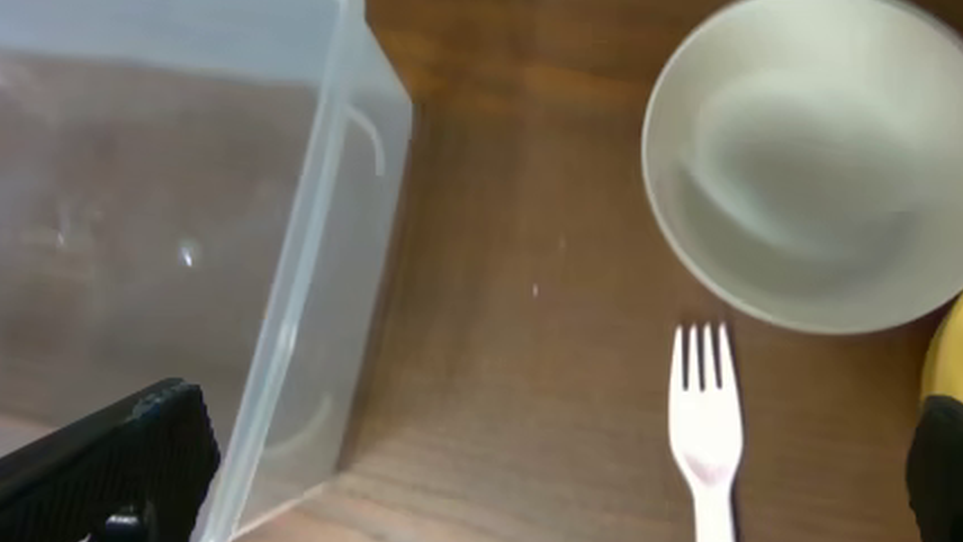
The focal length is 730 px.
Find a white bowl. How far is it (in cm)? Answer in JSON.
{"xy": [833, 160], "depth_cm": 28.4}
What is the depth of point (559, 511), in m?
0.27
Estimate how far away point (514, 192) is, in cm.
29.8
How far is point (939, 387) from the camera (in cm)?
22.4
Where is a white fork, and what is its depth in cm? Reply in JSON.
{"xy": [707, 439], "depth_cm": 26.2}
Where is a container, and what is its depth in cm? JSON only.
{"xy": [122, 106], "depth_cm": 32.7}
